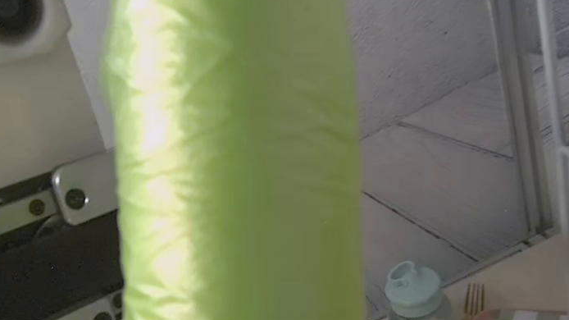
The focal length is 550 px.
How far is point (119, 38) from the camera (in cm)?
7.6
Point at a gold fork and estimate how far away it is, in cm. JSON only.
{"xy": [477, 290], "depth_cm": 73.6}
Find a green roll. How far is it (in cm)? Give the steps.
Location: (226, 54)
Edges: (125, 289), (361, 276)
Size in the image = sqrt((361 - 125)^2 + (289 - 276)^2) = 236 px
Physical size: about 3.2 cm
Depth = focal length * physical size / size in the image = 550 * 3.2 / 236 = 7.5 cm
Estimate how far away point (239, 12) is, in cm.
6.9
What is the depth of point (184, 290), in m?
0.070
